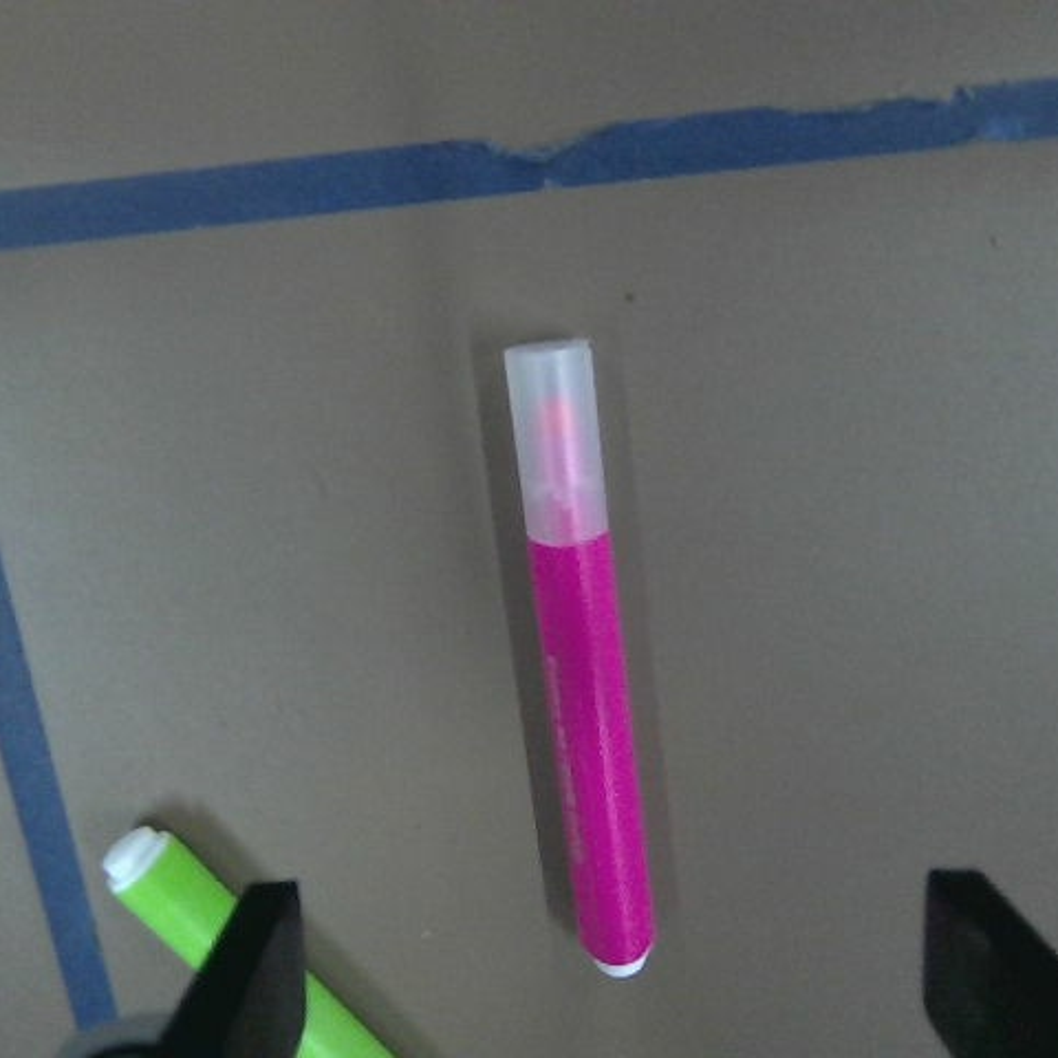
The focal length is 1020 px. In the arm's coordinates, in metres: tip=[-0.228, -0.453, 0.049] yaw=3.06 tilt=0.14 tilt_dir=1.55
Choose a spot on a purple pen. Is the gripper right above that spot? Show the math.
Purple pen: pixel (549, 375)
Going straight down, the gripper lands at: (592, 784)
Gap right in the picture ≈ -0.007 m
Gap up in the picture ≈ 0.079 m
Picture right, in the arm's axes = (cos(yaw), sin(yaw)) = (cos(3.06), sin(3.06)) = (-0.997, 0.082)
Picture up, in the arm's axes = (-sin(yaw), cos(yaw)) = (-0.082, -0.997)
Move = gap right * picture right + gap up * picture up = -0.007 * (-0.997, 0.082) + 0.079 * (-0.082, -0.997) = (0.001, -0.079) m
Target = tip + move = (-0.228, -0.453) + (0.001, -0.079) = (-0.227, -0.532) m
Length of the move = sqrt(0.001^2 + (-0.079)^2) = 0.079 m
Lined up (within 0.02 m)? 0.079 >= 0.02, so no
